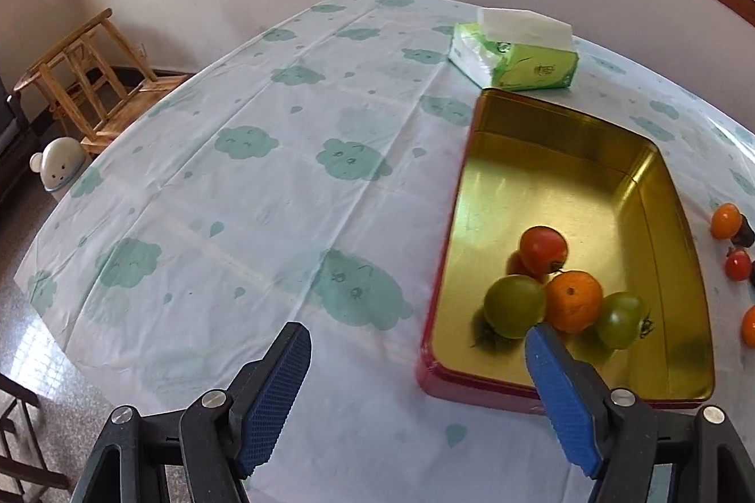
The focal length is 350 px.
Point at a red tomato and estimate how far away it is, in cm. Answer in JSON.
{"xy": [543, 250], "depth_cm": 20.9}
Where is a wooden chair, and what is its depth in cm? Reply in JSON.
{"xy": [129, 115], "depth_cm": 82.2}
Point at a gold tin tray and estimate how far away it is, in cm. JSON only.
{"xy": [671, 213], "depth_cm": 22.7}
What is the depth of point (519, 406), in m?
0.159
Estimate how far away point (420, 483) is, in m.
0.147
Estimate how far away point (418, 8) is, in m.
0.523
